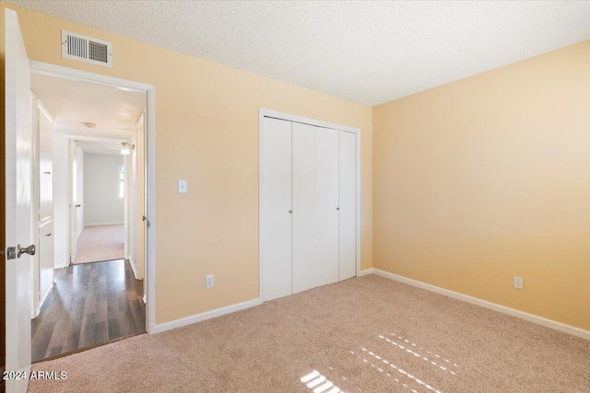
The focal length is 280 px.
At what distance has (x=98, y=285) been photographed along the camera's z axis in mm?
3562

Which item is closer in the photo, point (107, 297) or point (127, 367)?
point (127, 367)

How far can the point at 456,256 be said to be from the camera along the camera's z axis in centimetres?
311

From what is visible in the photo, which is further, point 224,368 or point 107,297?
point 107,297

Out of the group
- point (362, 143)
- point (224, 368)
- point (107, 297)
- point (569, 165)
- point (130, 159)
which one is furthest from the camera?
point (130, 159)

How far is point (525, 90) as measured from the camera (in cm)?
257

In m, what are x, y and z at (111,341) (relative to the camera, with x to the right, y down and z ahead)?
(-1.48, 1.17, 2.22)

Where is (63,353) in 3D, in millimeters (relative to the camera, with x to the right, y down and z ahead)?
(-1730, 1176, 2055)

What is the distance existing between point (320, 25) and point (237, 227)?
194 centimetres

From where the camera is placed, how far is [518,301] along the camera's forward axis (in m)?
2.65

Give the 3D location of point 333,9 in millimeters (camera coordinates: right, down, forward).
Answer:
(261, -1279, 1882)

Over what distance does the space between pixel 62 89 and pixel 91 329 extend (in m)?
2.25

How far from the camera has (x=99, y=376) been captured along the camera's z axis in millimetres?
1808

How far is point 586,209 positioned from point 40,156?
501 centimetres

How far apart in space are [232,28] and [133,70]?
2.95 feet

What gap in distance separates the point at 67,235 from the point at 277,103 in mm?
4064

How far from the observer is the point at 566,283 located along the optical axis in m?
2.36

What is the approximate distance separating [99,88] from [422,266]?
399cm

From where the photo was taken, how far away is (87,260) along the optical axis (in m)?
4.75

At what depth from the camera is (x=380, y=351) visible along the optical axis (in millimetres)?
2104

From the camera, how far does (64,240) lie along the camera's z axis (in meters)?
4.40

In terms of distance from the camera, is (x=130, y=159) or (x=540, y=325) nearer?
(x=540, y=325)

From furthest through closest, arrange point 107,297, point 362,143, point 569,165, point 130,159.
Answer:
1. point 130,159
2. point 362,143
3. point 107,297
4. point 569,165
